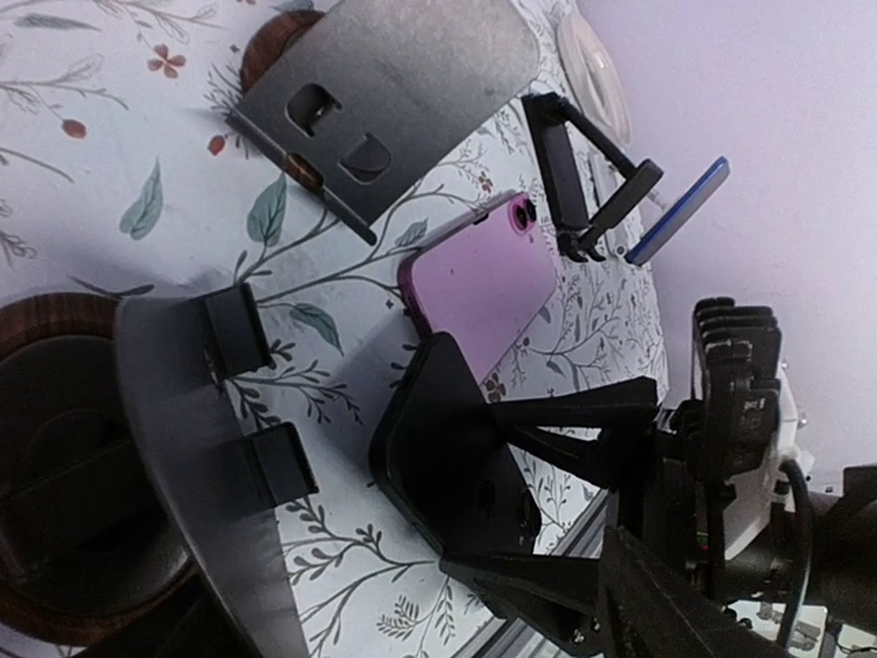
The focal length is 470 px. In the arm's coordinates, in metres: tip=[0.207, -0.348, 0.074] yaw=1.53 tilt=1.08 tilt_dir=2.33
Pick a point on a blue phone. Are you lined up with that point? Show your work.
Blue phone: pixel (710, 181)
Where the gripper would land if lowered straight down: (276, 519)
Error right in the picture ≈ 0.349 m
Error up in the picture ≈ 0.250 m
Picture right, in the arm's axes = (cos(yaw), sin(yaw)) = (cos(1.53), sin(1.53)) = (0.041, 0.999)
Picture up, in the arm's axes = (-sin(yaw), cos(yaw)) = (-0.999, 0.041)
Move = error right · picture right + error up · picture up = 0.349 · (0.041, 0.999) + 0.250 · (-0.999, 0.041) = (-0.235, 0.359) m
Target = tip + move = (0.207, -0.348) + (-0.235, 0.359) = (-0.028, 0.011) m
Distance to move = √((-0.235)² + 0.359²) = 0.429 m
Lined up (within 0.02 m)? 0.429 ≥ 0.02, so no
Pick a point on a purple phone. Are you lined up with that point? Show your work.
Purple phone: pixel (480, 284)
Where the gripper would land if lowered straight down: (276, 519)
Error right in the picture ≈ 0.111 m
Error up in the picture ≈ 0.104 m
Picture right, in the arm's axes = (cos(yaw), sin(yaw)) = (cos(1.53), sin(1.53)) = (0.041, 0.999)
Picture up, in the arm's axes = (-sin(yaw), cos(yaw)) = (-0.999, 0.041)
Move = error right · picture right + error up · picture up = 0.111 · (0.041, 0.999) + 0.104 · (-0.999, 0.041) = (-0.099, 0.115) m
Target = tip + move = (0.207, -0.348) + (-0.099, 0.115) = (0.108, -0.233) m
Distance to move = √((-0.099)² + 0.115²) = 0.152 m
Lined up (within 0.02 m)? 0.152 ≥ 0.02, so no
